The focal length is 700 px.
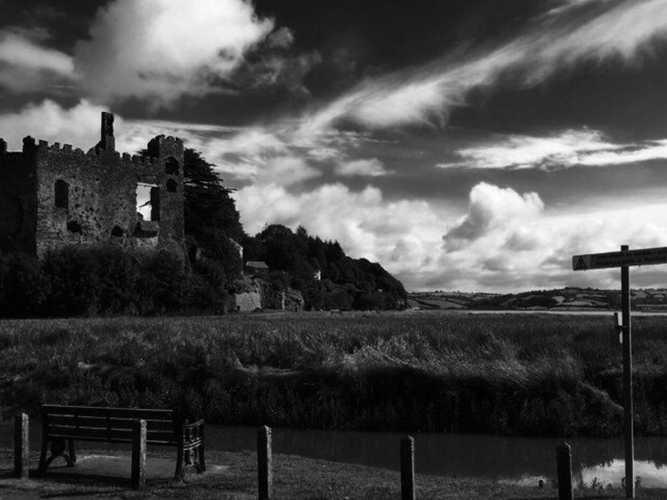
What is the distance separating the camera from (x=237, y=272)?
60.5m

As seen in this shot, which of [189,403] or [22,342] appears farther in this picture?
[22,342]

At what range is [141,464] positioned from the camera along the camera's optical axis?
11.2m

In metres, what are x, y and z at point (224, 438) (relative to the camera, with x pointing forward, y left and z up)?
(18.16, 2.82, -4.89)

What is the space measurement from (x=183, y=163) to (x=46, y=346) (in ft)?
113

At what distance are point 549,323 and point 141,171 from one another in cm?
3332

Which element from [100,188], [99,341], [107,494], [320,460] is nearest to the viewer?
[107,494]

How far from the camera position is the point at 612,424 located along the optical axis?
59.0 ft

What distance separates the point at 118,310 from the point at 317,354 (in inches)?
1134

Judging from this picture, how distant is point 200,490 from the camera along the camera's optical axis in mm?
10870

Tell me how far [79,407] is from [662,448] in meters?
13.2

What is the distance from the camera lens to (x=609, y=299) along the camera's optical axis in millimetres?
55355

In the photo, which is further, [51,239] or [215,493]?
[51,239]

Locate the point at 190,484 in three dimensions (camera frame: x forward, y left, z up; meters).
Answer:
(11.35, 2.31, -3.79)

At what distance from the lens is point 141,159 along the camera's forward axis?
5358cm

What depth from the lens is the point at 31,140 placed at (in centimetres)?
4802

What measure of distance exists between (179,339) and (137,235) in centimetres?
2867

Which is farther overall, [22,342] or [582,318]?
[582,318]

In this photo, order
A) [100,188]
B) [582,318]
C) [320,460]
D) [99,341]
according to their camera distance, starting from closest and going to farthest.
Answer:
[320,460]
[99,341]
[582,318]
[100,188]

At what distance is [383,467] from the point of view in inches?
591

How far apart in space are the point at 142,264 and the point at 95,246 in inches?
141

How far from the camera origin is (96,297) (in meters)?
45.9

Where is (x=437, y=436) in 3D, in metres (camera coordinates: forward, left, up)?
(18.27, -2.72, -4.88)
